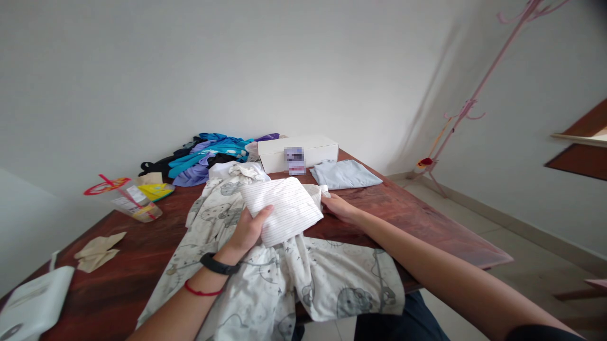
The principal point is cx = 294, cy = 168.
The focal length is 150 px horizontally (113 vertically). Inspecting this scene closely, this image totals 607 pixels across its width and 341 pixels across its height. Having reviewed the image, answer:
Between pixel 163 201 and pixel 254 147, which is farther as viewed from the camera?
pixel 254 147

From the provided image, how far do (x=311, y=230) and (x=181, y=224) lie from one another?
39.7 centimetres

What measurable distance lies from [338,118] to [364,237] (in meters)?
1.041

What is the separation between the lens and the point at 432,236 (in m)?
0.335

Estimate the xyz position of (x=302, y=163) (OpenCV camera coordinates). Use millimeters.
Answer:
(34, -28, 601)

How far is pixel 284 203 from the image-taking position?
321 mm

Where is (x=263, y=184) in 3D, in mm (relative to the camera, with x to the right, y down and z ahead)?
(-68, 46, 327)

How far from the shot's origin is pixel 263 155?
601 mm

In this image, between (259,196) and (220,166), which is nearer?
(259,196)

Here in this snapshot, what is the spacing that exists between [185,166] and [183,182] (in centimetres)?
9.5

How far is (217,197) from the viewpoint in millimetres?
430

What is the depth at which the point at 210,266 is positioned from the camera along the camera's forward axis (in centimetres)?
24.3

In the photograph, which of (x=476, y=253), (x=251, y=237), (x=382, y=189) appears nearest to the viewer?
(x=251, y=237)

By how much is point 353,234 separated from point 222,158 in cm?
63.9

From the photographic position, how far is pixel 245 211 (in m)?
0.301

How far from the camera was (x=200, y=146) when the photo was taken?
766 mm

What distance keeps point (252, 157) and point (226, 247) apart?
56.9cm

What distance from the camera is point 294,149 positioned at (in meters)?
0.592

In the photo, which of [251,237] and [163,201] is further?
[163,201]

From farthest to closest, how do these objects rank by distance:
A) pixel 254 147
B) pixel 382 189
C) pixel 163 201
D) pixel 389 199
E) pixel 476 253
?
pixel 254 147, pixel 163 201, pixel 382 189, pixel 389 199, pixel 476 253

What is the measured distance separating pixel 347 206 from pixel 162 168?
830 mm

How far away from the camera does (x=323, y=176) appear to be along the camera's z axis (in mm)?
542

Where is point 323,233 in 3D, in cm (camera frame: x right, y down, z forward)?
(7.2, 21.1, 35.8)
